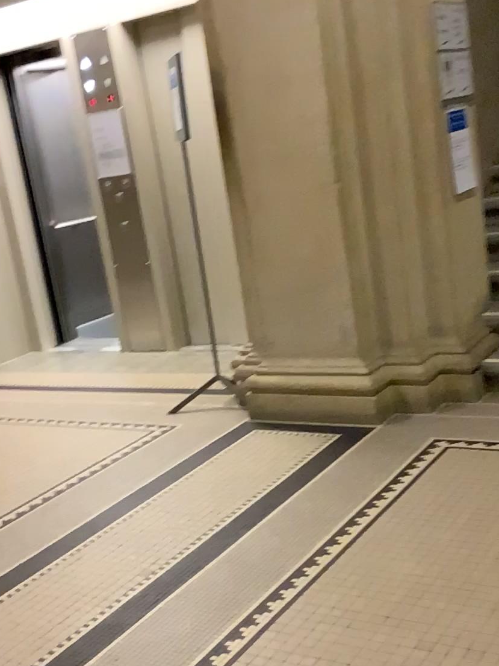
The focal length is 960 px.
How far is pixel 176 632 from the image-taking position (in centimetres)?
283

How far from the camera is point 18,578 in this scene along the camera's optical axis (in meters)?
3.36

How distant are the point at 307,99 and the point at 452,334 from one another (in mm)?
1343

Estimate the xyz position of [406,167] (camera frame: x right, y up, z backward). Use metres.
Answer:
(0.73, 0.77, -4.53)

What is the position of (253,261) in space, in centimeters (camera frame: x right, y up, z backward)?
(2, 35, -476)

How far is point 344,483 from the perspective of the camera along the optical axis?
12.4 ft

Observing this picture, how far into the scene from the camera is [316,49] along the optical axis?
429 centimetres

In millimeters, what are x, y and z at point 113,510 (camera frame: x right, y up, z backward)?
(-557, -726, -3883)

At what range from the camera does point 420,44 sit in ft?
14.6

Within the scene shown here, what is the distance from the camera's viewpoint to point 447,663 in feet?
8.11

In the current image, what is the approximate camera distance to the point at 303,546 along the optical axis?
3287mm

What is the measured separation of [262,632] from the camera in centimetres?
276

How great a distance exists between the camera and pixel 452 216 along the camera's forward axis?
4.68 m
